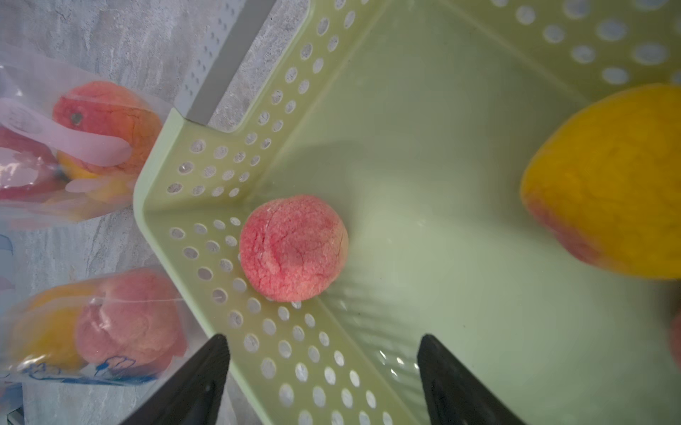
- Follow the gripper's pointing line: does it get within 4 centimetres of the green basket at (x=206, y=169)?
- No.
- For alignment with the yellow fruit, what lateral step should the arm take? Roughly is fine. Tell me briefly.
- My estimate is 11 centimetres to the right.
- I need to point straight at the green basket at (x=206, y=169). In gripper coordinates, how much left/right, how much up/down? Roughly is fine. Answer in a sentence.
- It's 8 centimetres to the left and 4 centimetres up in the gripper's frame.
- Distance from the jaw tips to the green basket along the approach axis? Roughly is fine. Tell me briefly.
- The green basket is 8 centimetres ahead.
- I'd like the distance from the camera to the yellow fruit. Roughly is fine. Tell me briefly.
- Around 9 centimetres.
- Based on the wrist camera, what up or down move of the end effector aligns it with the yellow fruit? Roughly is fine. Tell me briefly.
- Nudge it 6 centimetres up.
